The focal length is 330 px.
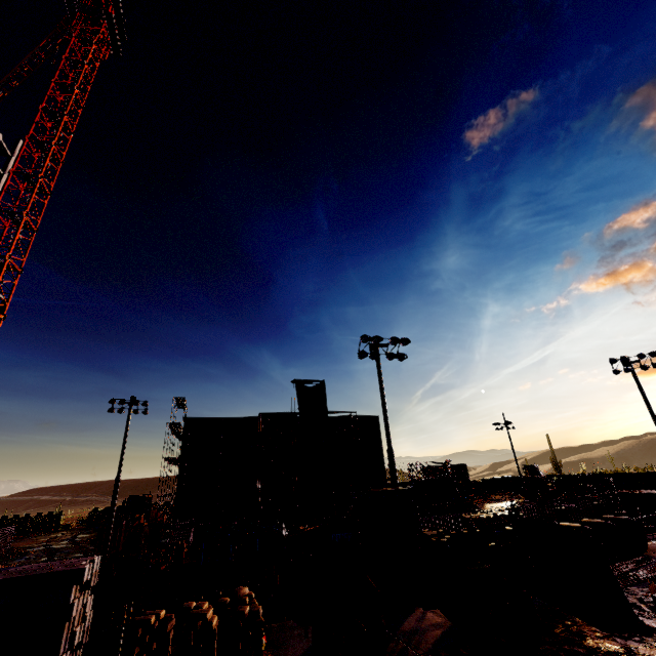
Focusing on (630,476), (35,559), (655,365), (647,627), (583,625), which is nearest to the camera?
(647,627)

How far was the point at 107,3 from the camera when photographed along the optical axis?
47.9m

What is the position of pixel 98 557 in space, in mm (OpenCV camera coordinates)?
(-7208, 7208, 10320)

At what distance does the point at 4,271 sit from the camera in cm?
2962

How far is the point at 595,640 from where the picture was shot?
933cm

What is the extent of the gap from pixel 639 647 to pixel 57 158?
56.0 meters

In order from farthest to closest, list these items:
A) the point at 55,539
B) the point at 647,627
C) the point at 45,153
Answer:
1. the point at 55,539
2. the point at 45,153
3. the point at 647,627

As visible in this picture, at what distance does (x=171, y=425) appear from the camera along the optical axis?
4194 cm

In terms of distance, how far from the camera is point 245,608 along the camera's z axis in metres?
9.90

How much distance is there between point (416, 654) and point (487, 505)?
3851 cm

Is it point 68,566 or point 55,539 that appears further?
point 55,539

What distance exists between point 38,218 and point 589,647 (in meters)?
49.1

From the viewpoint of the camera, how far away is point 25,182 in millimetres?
35281

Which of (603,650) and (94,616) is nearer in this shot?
(603,650)

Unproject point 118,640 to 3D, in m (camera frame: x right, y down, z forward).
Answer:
(-12.04, 17.93, 18.84)

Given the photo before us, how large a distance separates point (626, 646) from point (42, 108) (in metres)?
59.6

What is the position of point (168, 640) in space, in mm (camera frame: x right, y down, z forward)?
(-4651, 9107, 9570)

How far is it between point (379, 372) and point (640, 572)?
537 inches

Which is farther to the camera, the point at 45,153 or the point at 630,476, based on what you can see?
the point at 630,476

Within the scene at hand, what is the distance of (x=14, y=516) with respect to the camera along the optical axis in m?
47.9

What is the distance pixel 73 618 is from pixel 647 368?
33.8 meters

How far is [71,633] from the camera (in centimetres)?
873

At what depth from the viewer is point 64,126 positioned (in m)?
39.2
